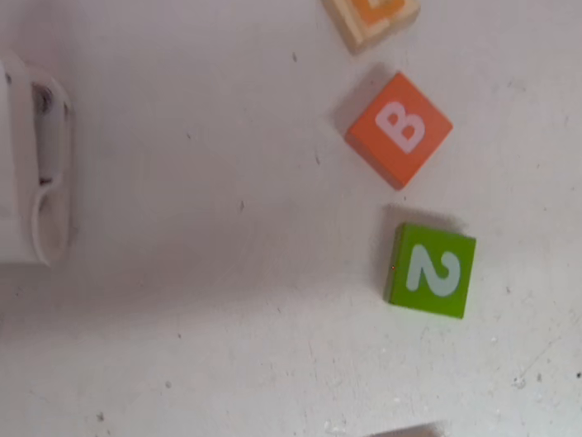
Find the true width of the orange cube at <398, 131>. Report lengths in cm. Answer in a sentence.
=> The orange cube at <398, 131> is roughly 2.9 centimeters across.
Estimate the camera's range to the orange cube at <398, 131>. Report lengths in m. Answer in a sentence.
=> The orange cube at <398, 131> appears at a camera distance of 0.210 meters.
